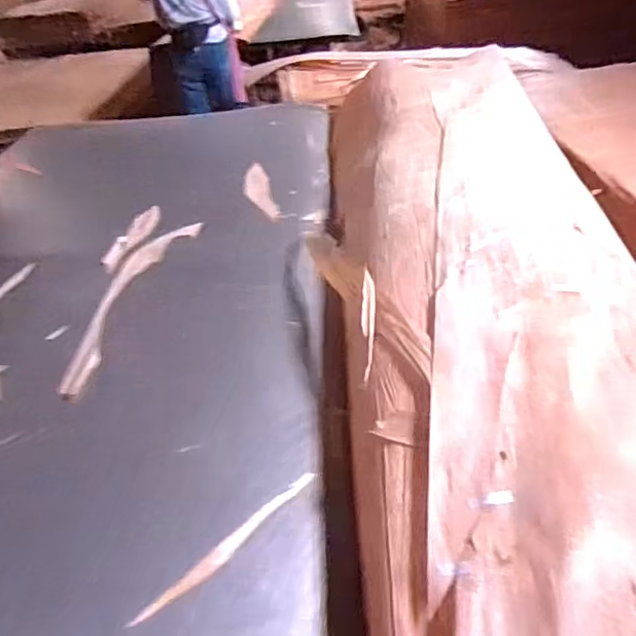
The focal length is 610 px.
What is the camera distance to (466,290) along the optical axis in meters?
1.014

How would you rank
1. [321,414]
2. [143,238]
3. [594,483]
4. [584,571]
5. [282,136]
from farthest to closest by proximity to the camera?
[282,136], [143,238], [321,414], [594,483], [584,571]

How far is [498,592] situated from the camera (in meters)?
0.605

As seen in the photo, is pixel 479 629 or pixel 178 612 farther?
pixel 178 612

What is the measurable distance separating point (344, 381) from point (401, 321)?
0.177 meters

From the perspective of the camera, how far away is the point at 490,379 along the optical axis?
0.830 meters

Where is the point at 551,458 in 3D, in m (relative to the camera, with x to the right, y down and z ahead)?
(0.267, 0.161, 0.693)

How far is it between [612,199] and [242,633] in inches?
54.56

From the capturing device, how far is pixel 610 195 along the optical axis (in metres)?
1.574

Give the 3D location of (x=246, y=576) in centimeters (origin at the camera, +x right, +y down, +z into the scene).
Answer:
(-9.2, 33.3, 78.0)

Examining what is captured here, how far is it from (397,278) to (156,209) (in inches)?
38.55

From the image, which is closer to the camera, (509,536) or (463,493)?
(509,536)

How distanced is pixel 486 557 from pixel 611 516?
0.133 metres

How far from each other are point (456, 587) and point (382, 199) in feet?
3.233

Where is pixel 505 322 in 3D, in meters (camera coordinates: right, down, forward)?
(0.281, 0.007, 0.907)

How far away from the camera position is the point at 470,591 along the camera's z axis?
0.618 m

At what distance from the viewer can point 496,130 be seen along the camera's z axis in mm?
1586

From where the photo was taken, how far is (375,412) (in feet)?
2.967

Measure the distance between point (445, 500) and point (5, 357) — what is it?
0.991m

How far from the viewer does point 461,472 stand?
2.411ft

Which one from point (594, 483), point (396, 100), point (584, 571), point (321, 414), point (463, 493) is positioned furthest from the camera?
point (396, 100)

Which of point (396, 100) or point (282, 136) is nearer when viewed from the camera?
point (396, 100)

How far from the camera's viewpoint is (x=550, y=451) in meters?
0.701
